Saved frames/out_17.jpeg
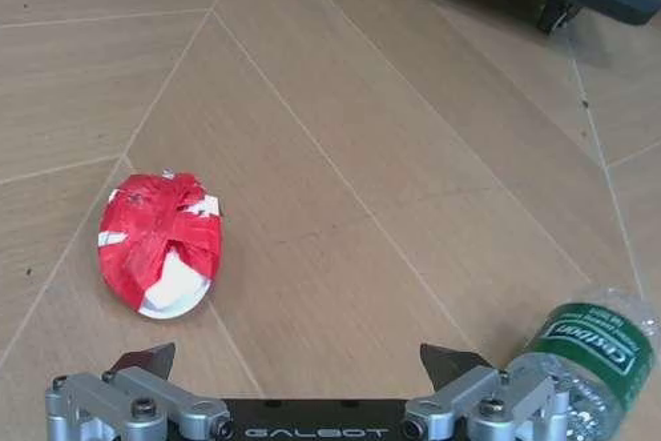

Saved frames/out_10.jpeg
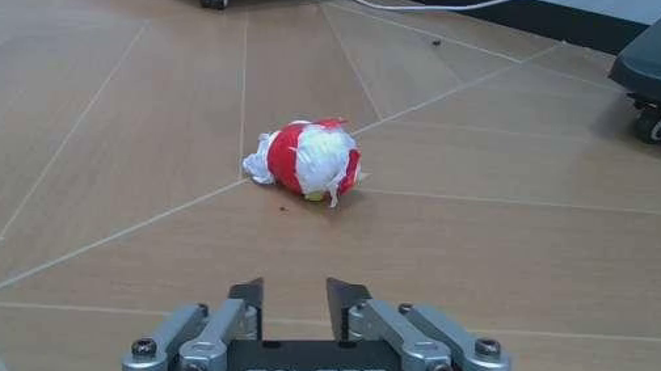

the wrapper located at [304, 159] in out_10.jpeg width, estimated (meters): 0.054
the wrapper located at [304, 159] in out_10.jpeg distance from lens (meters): 0.350
